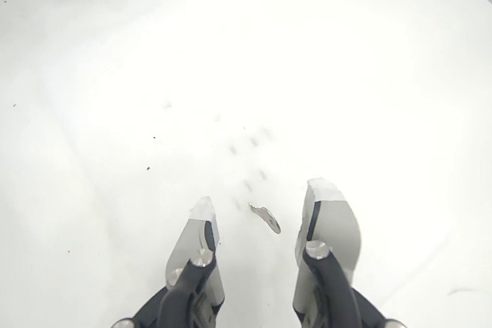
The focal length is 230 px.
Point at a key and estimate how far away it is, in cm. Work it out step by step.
Pixel: (266, 218)
Opposite edges: (255, 206), (281, 229)
Apparent span = sqrt((281 - 255)^2 + (229 - 206)^2) = 35 px
Real span ≈ 2.5 cm
Distance from the camera = focal length * real span / apparent span = 230 * 2.5 / 35 = 16.4 cm
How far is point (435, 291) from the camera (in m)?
0.16
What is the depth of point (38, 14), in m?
0.21
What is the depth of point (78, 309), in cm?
14.6
